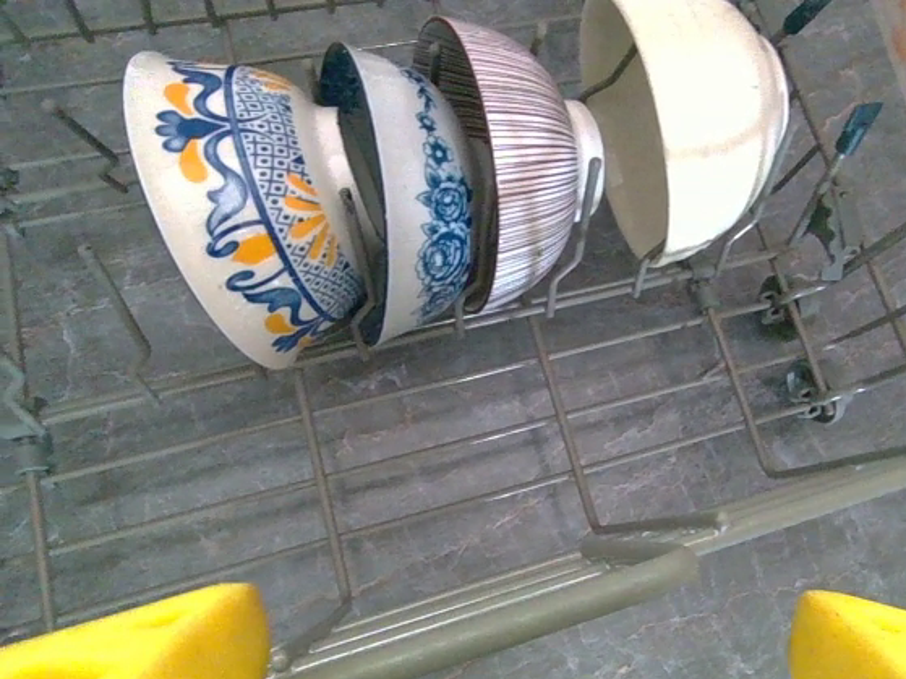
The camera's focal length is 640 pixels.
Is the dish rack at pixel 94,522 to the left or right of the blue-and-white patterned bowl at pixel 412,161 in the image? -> left
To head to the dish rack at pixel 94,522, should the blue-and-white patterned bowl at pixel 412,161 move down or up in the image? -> down
